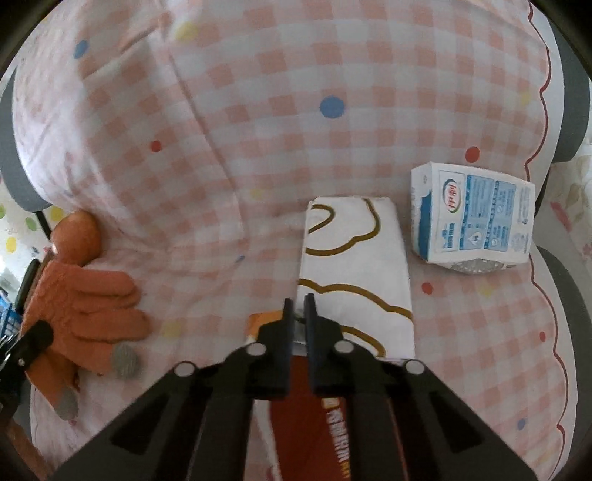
**camera to the flat red paper wrapper located at (296, 418) distance pls
I need it in m.**
0.090 meters

**Quick one: depth of the surface at (218, 120)? I need it in m.**
0.124 meters

**Let me check the distance from the flat red paper wrapper located at (296, 418) to the blue-and-white carton located at (474, 218). I need it in m.**
0.161 meters

**I need to know: is the surface at (204, 290) nearer the camera than the blue-and-white carton located at (474, 218) is? (Y/N)**
N

**Find the difference in distance from the camera, the surface at (316, 184) versus the surface at (188, 141). I need it in m.**
0.030 meters

